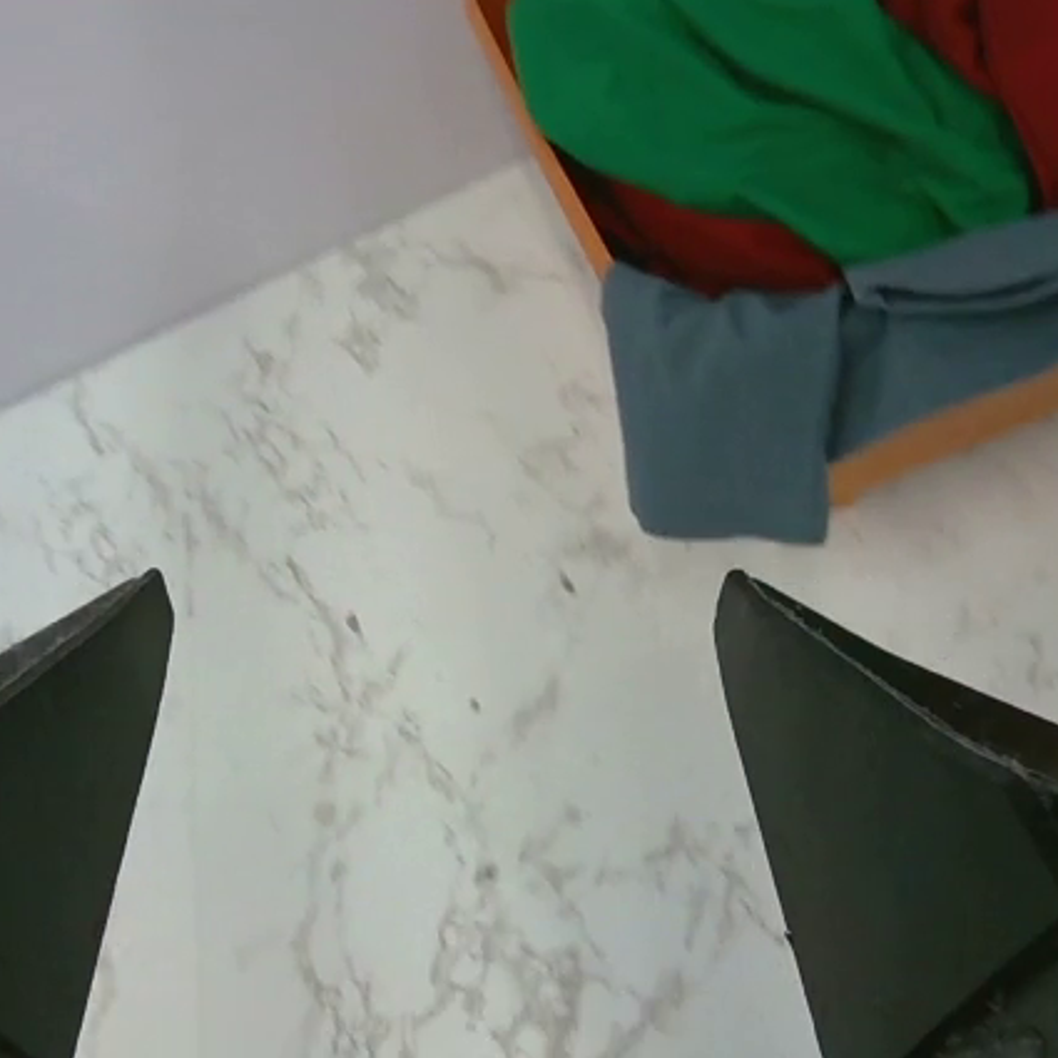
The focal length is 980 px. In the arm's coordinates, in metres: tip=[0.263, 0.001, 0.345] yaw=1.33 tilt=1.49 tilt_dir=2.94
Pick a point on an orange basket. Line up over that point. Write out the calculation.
Orange basket: at (979, 426)
Going straight down, the gripper lands at: (771, 939)
Gap right in the picture: about 0.133 m
Gap up in the picture: about 0.187 m
Picture right, in the arm's axes = (cos(yaw), sin(yaw)) = (cos(1.33), sin(1.33)) = (0.238, 0.971)
Picture up, in the arm's axes = (-sin(yaw), cos(yaw)) = (-0.971, 0.238)
Move = gap right * picture right + gap up * picture up = 0.133 * (0.238, 0.971) + 0.187 * (-0.971, 0.238) = (-0.150, 0.174) m
New position = tip + move = (0.263, 0.001) + (-0.150, 0.174) = (0.113, 0.175) m
Length of the move = sqrt((-0.150)^2 + 0.174^2) = 0.230 m
Lined up already (within 0.02 m)? 0.230 >= 0.02, so no
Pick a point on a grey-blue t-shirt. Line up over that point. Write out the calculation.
Grey-blue t-shirt: at (730, 402)
Going straight down, the gripper lands at: (771, 939)
Gap right in the picture: about 0.039 m (measured parallel to the ground, though from here the point appears left of the landing spot)
Gap up in the picture: about 0.148 m
Picture right, in the arm's axes = (cos(yaw), sin(yaw)) = (cos(1.33), sin(1.33)) = (0.238, 0.971)
Picture up, in the arm's axes = (-sin(yaw), cos(yaw)) = (-0.971, 0.238)
Move = gap right * picture right + gap up * picture up = 0.039 * (0.238, 0.971) + 0.148 * (-0.971, 0.238) = (-0.134, 0.073) m
New position = tip + move = (0.263, 0.001) + (-0.134, 0.073) = (0.129, 0.074) m
Length of the move = sqrt((-0.134)^2 + 0.073^2) = 0.153 m
Lined up already (within 0.02 m)? 0.153 >= 0.02, so no
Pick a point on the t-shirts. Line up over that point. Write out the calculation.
T-shirts: at (755, 90)
Going straight down, the gripper lands at: (771, 939)
Gap right in the picture: about 0.077 m
Gap up in the picture: about 0.290 m
Picture right, in the arm's axes = (cos(yaw), sin(yaw)) = (cos(1.33), sin(1.33)) = (0.238, 0.971)
Picture up, in the arm's axes = (-sin(yaw), cos(yaw)) = (-0.971, 0.238)
Move = gap right * picture right + gap up * picture up = 0.077 * (0.238, 0.971) + 0.290 * (-0.971, 0.238) = (-0.263, 0.144) m
New position = tip + move = (0.263, 0.001) + (-0.263, 0.144) = (0.000, 0.145) m
Length of the move = sqrt((-0.263)^2 + 0.144^2) = 0.300 m
Lined up already (within 0.02 m)? 0.300 >= 0.02, so no
